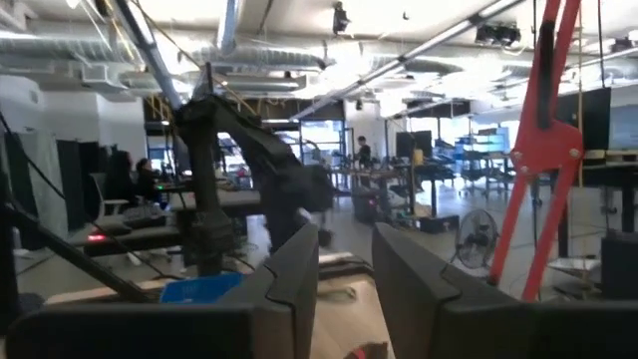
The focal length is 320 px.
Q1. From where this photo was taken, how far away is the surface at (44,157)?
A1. 476.2 centimetres

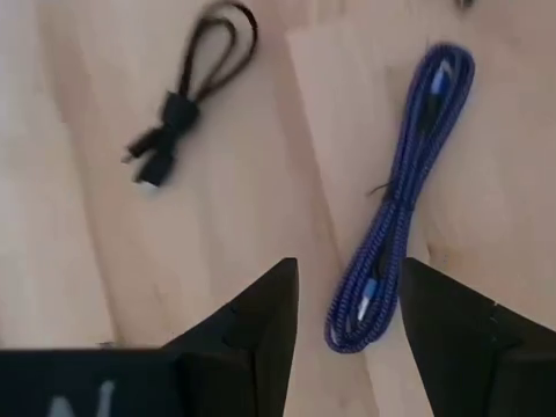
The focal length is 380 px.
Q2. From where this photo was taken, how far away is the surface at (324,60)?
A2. 20.6 centimetres

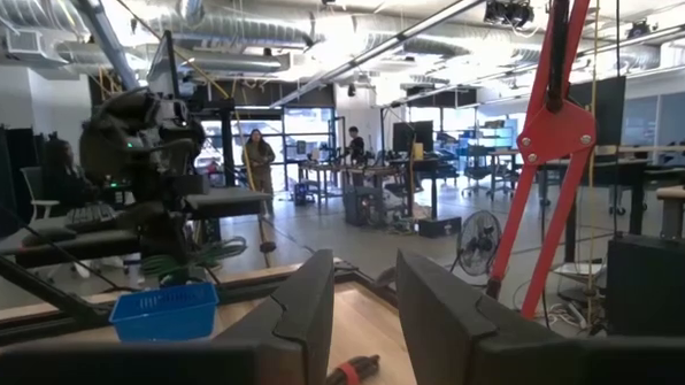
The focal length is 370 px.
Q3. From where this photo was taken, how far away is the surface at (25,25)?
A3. 378.5 centimetres

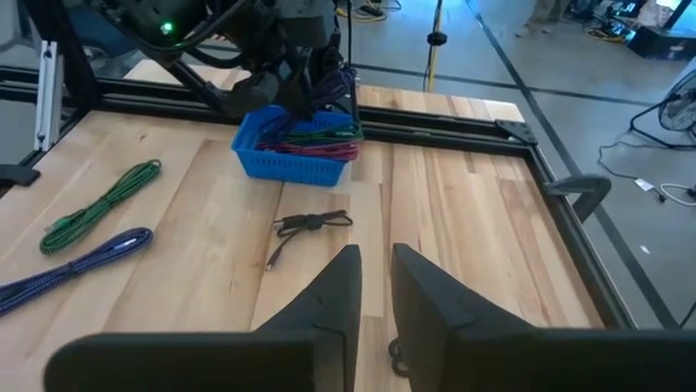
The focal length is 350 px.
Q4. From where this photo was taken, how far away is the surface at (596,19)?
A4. 387.2 centimetres

